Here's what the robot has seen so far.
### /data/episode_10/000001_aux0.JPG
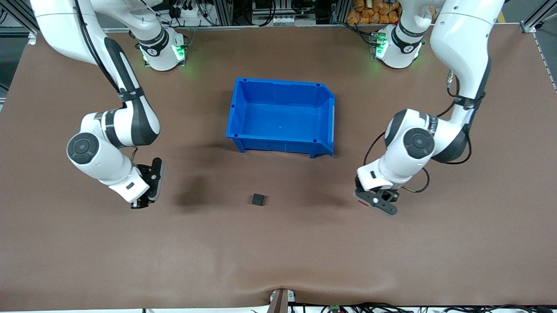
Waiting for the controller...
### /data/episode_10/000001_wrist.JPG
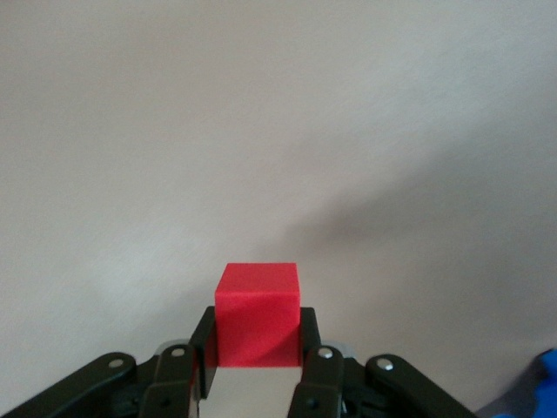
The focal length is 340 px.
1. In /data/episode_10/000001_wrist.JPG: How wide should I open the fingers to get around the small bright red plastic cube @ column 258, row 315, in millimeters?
35 mm
